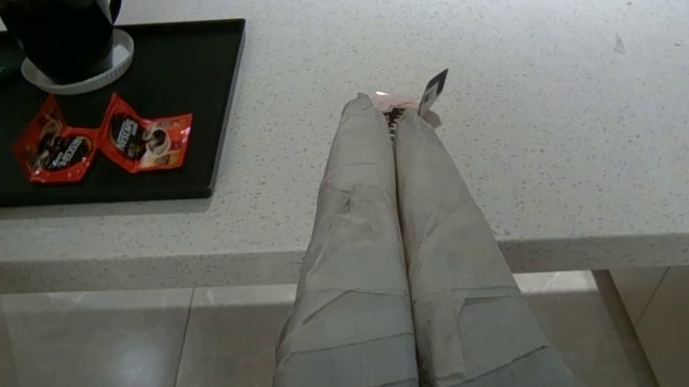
Give me the range from the camera to the beige sachet at (431, 90). Give it in inches.
Answer:
17.1
Can you tell me which is farther away, point (71, 354) or point (425, 56)?
Answer:
point (71, 354)
Measure how far point (71, 354) and point (425, 56) are from each other. Give it in inches.
Answer:
45.5
Where along the depth axis is point (202, 42), counting from the camera (inches)?
Answer:
22.1
